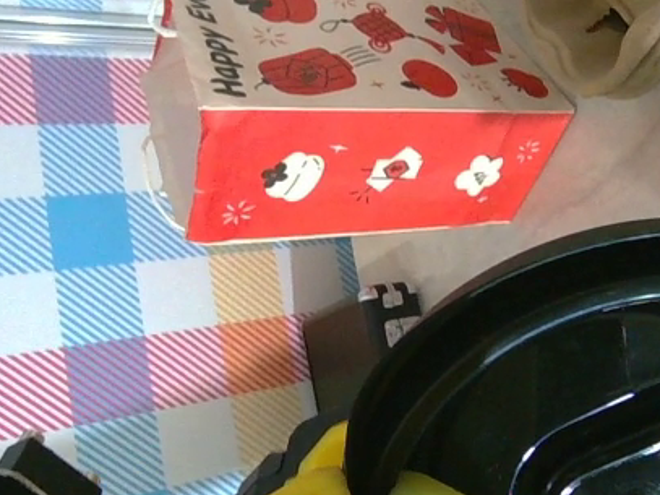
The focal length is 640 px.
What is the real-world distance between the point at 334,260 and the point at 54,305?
1.148 feet

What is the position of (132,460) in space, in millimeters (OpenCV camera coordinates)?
(-218, 235, 705)

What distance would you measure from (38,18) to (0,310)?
34.1cm

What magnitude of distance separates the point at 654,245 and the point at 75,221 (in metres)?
0.745

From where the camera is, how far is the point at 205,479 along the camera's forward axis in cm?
73.0

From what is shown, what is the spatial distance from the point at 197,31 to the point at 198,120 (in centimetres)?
6.8

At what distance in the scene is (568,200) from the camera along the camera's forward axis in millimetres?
461

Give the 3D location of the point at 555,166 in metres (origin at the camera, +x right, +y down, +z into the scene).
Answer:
(0.169, -0.061, 0.470)

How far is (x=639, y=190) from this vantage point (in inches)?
15.90

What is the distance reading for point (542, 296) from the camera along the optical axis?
0.081 metres

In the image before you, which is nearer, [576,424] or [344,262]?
[576,424]

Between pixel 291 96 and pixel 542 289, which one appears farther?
pixel 291 96

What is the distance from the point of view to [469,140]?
429 millimetres

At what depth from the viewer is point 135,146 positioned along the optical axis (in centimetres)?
79.6

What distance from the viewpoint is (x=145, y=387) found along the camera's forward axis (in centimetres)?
73.0

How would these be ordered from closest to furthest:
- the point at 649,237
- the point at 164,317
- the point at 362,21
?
the point at 649,237 < the point at 362,21 < the point at 164,317

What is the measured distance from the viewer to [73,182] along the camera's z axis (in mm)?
756

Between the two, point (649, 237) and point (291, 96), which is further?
point (291, 96)

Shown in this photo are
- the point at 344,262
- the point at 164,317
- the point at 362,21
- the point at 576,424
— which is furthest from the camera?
the point at 344,262

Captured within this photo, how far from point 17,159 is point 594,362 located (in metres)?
0.761

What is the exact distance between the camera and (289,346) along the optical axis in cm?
81.0

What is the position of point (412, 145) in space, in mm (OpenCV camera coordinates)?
(54, -67, 418)

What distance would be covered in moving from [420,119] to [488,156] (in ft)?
0.243
